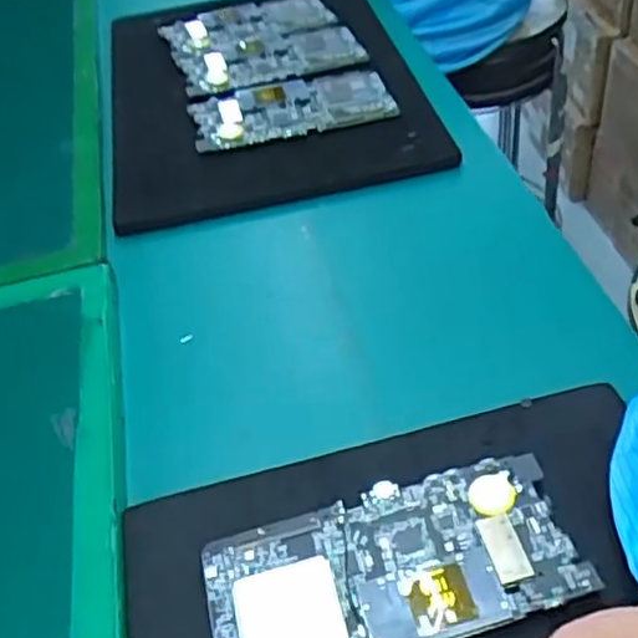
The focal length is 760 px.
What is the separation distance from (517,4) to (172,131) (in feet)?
2.303

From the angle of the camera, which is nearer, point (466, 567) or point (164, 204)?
point (466, 567)

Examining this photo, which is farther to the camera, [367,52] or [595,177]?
[595,177]

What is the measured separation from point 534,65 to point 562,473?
964mm

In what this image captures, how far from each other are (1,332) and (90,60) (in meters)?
0.330

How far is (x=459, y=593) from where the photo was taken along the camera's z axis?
30.7 centimetres

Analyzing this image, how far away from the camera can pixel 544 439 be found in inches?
14.27

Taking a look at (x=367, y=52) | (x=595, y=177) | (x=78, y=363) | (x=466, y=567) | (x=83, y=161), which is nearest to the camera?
(x=466, y=567)

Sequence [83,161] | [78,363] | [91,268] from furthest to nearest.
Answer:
[83,161] → [91,268] → [78,363]

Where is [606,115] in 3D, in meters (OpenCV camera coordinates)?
(0.560, -0.397, 1.452)

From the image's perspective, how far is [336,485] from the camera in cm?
35.4

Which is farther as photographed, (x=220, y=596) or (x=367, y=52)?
(x=367, y=52)

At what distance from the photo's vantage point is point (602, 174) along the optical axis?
1550 mm

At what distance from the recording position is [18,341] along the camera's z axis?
1.471ft

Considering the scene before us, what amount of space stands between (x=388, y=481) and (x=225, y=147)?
31.8cm

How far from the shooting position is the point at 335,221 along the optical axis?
1.761ft

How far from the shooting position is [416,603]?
30.7 centimetres

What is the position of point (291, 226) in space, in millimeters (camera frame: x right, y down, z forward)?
(-19, -65, 534)

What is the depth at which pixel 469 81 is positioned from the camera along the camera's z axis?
1115 mm

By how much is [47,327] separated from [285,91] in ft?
0.908

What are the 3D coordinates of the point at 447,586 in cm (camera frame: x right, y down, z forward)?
(5.3, 11.0, 31.0)

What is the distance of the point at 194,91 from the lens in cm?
63.1

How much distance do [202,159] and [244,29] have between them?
195 millimetres
